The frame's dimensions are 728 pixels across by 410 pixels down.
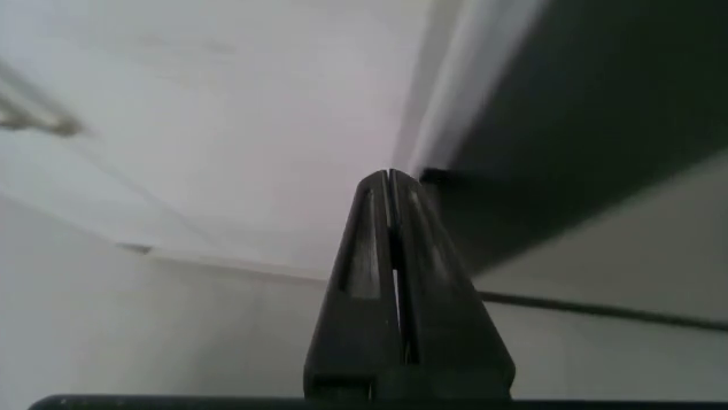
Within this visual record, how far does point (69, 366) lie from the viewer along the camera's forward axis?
0.90m

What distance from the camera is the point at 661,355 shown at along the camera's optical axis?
953mm

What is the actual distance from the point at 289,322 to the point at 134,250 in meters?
0.45

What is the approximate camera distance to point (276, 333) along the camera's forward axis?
0.93 metres

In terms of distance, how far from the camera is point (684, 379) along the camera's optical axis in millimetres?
941

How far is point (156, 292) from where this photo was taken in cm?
94.2

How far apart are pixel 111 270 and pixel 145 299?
116mm

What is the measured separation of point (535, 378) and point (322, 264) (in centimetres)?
61.3

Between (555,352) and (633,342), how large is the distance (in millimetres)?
208

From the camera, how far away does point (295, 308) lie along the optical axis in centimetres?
94.0

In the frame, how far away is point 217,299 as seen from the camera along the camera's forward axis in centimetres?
94.4

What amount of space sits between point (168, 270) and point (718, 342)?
142.7 centimetres

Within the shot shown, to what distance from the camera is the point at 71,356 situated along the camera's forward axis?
2.963ft

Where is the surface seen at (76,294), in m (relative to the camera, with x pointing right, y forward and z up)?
(-0.726, 0.931, -0.226)

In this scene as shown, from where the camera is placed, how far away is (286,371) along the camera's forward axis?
0.91 meters

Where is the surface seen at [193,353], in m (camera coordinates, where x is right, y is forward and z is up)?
(-0.421, 0.916, -0.365)

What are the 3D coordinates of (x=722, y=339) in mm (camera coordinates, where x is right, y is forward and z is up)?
(922, 965, -346)

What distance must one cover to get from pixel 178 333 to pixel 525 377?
2.852 ft
